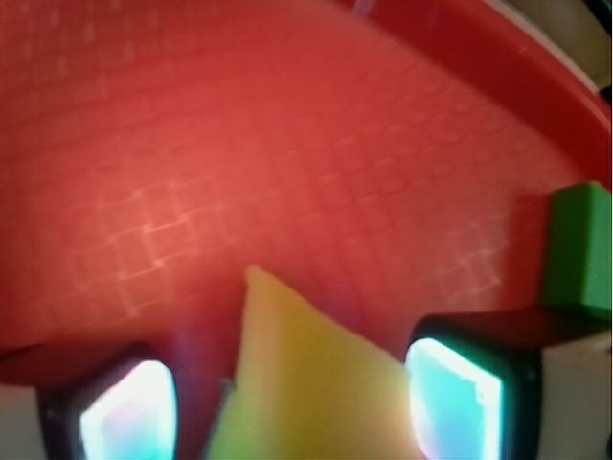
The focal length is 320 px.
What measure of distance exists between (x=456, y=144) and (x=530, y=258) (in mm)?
44

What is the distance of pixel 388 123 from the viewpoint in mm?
93

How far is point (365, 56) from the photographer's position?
0.307ft

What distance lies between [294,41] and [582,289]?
0.356 ft

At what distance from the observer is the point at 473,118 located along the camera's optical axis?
100 millimetres

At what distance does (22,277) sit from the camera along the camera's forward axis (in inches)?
2.69

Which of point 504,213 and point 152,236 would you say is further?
point 504,213

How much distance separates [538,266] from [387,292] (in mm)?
55

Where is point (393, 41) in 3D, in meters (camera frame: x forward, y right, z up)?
(0.096, 0.032, 0.061)

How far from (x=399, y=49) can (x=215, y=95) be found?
0.060 m

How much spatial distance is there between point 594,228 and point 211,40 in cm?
12.3

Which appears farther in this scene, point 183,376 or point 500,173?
point 500,173

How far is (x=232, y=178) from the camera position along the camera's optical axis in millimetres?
81

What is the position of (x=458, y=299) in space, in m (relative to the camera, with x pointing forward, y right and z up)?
(0.091, 0.049, -0.019)

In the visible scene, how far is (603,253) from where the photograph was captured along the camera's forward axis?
0.276 ft

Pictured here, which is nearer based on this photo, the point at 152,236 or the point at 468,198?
the point at 152,236

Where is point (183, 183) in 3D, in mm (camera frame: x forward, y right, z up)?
(79, -27, 13)

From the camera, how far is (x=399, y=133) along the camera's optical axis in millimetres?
93

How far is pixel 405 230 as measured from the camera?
0.090 metres

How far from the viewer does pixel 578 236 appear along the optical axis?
88mm

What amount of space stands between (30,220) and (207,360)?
53 millimetres
